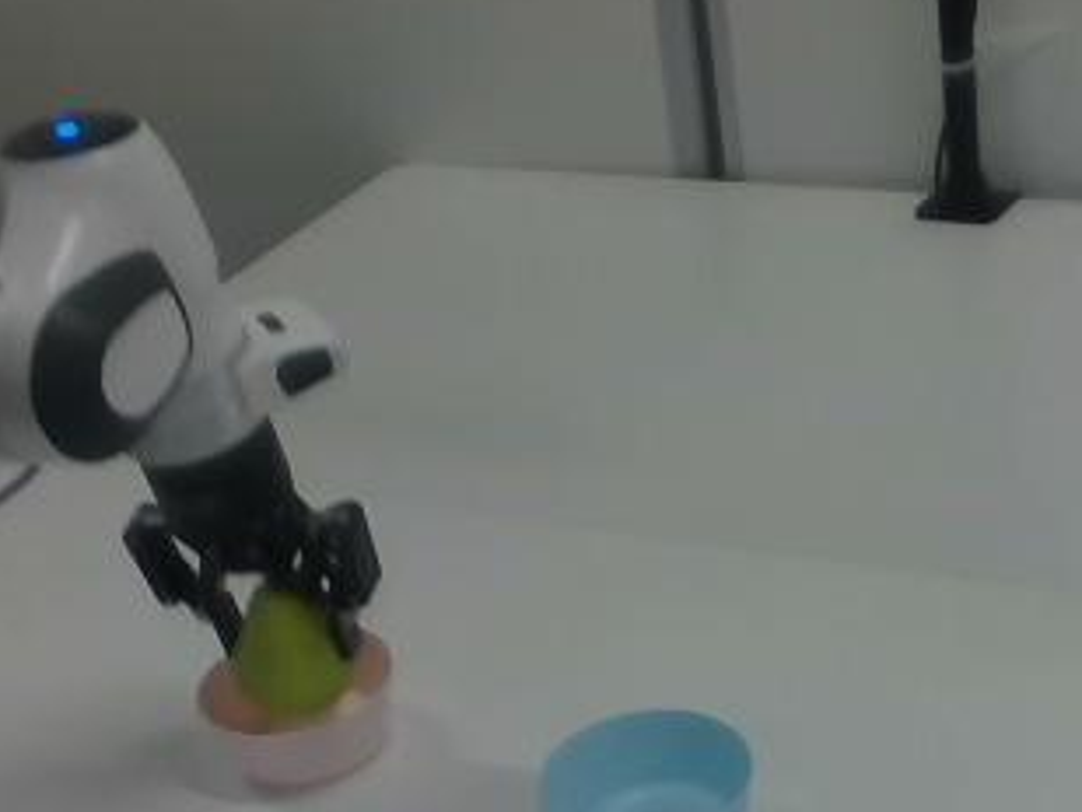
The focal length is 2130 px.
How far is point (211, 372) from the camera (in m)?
1.102
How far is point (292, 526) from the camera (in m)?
1.188
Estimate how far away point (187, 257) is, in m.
1.068
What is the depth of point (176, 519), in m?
1.167
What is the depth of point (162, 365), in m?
1.035
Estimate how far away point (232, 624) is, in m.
1.273
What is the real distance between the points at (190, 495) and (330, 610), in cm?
11.7
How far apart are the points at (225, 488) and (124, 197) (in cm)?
18.0
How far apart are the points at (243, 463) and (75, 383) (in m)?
0.167
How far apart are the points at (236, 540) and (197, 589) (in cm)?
5.4
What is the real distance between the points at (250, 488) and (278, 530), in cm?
4.1
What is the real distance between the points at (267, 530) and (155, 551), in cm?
7.8
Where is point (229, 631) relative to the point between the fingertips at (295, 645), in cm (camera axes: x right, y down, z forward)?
-3.9, -0.8, -0.6
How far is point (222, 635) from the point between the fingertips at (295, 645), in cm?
4.4
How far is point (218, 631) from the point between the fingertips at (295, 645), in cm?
4.6
